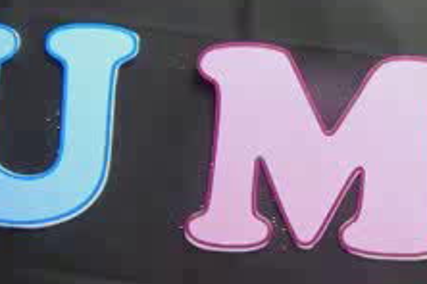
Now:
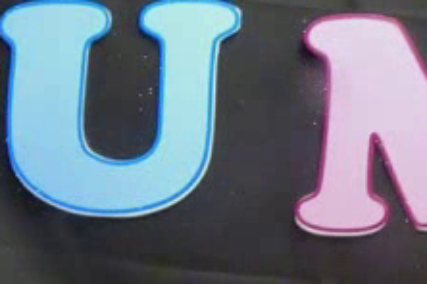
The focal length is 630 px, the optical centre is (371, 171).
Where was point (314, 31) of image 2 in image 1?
[206, 58]
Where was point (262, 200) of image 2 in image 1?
[154, 216]
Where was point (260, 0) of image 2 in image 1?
[158, 27]
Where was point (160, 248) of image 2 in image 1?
[62, 257]
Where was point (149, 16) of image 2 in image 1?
[54, 39]
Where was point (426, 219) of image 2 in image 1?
[307, 238]
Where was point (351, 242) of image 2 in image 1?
[236, 257]
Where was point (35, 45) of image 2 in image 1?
out of view
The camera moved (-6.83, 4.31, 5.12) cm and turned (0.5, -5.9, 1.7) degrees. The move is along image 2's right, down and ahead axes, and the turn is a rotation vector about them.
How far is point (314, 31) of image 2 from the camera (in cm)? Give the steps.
In image 1: (206, 58)
Lens distortion: too large to triangulate
Depth by eye ≈ 78.0 cm
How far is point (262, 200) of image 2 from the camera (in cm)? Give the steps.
In image 1: (154, 216)
Lens distortion: too large to triangulate
Depth by eye ≈ 76.5 cm
